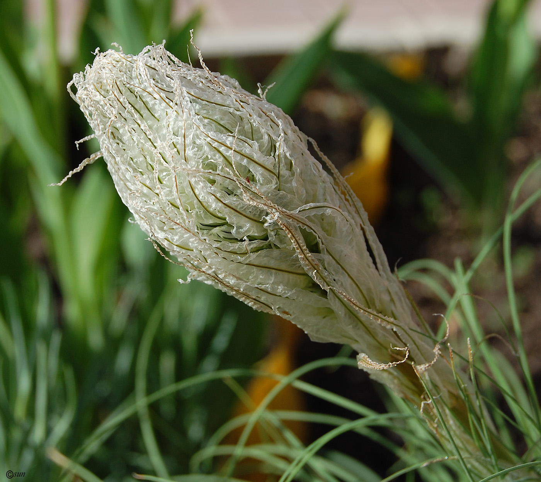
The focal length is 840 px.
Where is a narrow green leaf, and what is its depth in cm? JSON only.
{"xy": [416, 120], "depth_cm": 35.1}
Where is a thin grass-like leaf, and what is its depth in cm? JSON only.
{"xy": [142, 393], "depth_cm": 22.7}
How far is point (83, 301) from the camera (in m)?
0.28
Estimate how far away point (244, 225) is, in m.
0.14
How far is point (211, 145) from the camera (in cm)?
13.6
